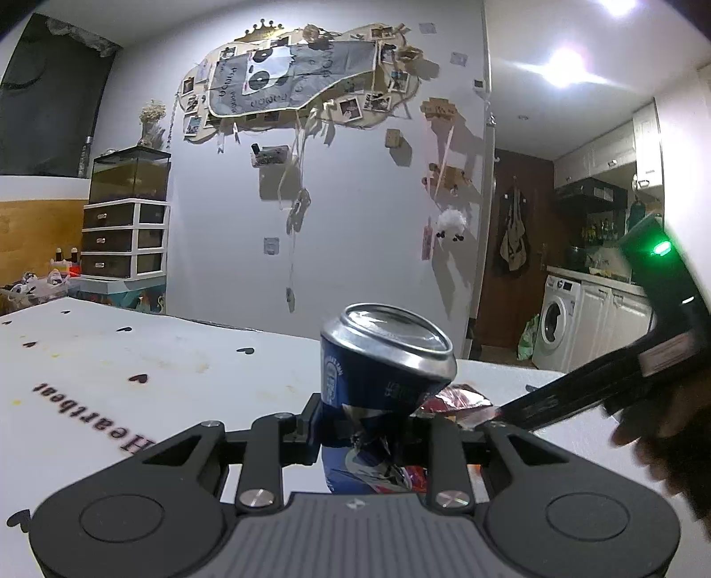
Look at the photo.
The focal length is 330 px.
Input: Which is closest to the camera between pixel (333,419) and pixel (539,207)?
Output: pixel (333,419)
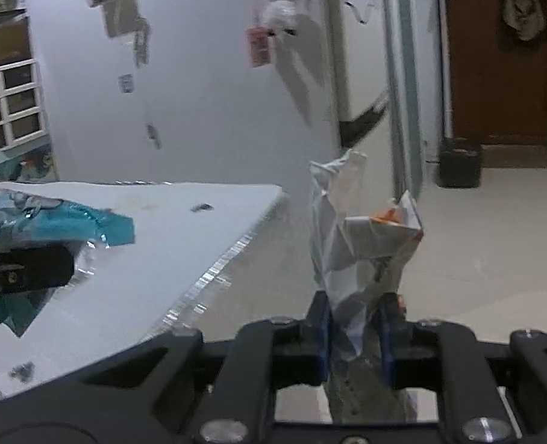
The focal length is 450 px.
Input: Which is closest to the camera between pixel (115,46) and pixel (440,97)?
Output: pixel (115,46)
